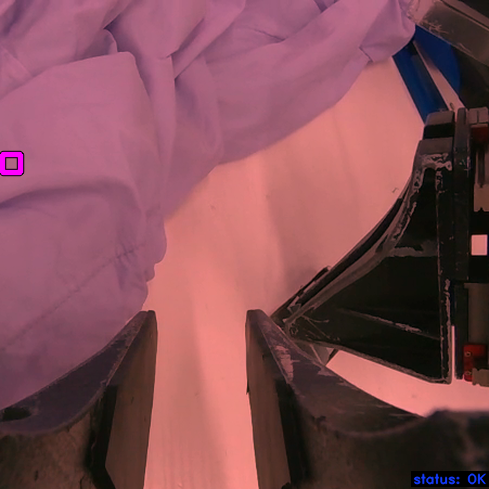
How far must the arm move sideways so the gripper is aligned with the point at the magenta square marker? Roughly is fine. Left 65 mm.
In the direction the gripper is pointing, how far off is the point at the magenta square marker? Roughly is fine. 49 mm.
